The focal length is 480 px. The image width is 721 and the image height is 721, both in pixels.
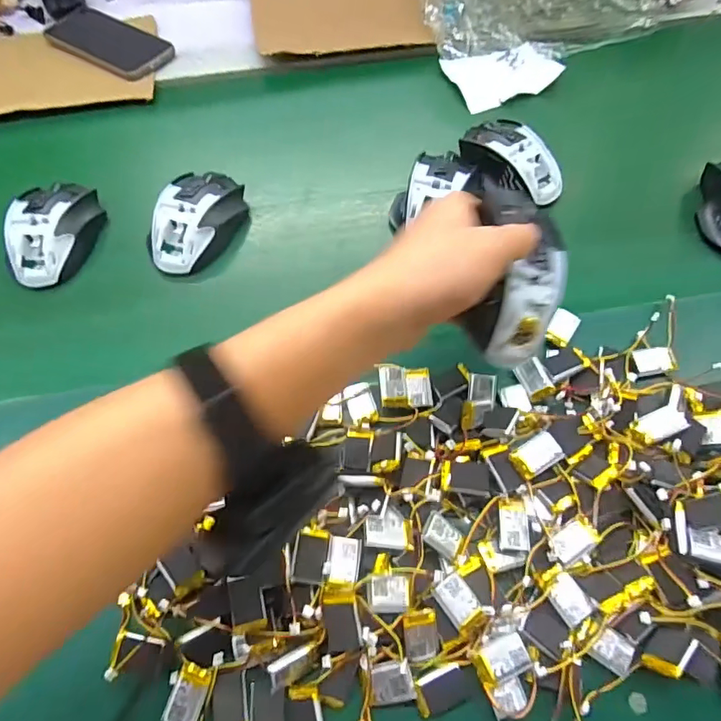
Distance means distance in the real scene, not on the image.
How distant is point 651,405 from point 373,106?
447 millimetres

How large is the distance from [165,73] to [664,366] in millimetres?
620

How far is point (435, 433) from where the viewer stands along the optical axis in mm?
352

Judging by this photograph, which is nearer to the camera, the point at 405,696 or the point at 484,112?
the point at 405,696

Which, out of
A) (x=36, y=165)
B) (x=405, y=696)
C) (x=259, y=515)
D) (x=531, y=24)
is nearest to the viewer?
(x=259, y=515)

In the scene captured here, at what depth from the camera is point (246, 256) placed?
0.466m

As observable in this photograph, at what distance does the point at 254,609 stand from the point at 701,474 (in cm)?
29.4

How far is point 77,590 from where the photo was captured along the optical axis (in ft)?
0.567

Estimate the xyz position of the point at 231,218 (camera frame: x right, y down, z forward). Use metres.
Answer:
(-0.124, -0.136, 0.466)

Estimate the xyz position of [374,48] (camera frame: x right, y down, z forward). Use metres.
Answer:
(0.017, -0.382, 0.593)

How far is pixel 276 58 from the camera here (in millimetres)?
591

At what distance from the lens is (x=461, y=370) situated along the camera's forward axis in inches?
15.04

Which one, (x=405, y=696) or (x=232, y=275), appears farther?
(x=232, y=275)

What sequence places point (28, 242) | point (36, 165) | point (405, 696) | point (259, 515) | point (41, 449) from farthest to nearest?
point (36, 165) → point (28, 242) → point (405, 696) → point (259, 515) → point (41, 449)

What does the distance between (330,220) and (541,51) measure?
0.370 metres

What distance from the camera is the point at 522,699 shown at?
281 millimetres

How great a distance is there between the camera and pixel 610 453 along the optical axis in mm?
341

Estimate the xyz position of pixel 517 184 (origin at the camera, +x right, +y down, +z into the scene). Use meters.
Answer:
(0.152, -0.171, 0.472)

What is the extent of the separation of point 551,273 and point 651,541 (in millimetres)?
187

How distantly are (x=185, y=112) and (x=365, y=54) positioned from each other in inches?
9.05

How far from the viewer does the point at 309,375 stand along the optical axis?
8.35 inches

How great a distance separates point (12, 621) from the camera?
157 mm

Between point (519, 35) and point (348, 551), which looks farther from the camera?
point (519, 35)
